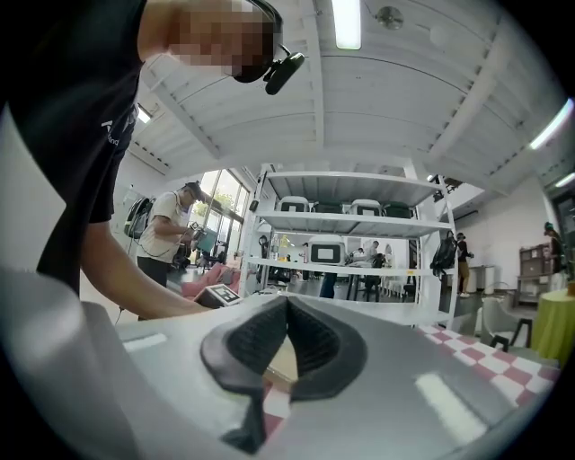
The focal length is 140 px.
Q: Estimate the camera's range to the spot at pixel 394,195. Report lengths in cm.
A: 139.5 centimetres.
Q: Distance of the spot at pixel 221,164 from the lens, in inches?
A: 98.5 inches.
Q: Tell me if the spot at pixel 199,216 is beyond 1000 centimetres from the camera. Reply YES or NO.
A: NO.
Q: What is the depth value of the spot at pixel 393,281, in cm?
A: 333.0 centimetres.
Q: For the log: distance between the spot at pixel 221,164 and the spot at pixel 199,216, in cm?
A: 326.9 centimetres.
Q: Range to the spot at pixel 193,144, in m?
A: 2.288 metres.
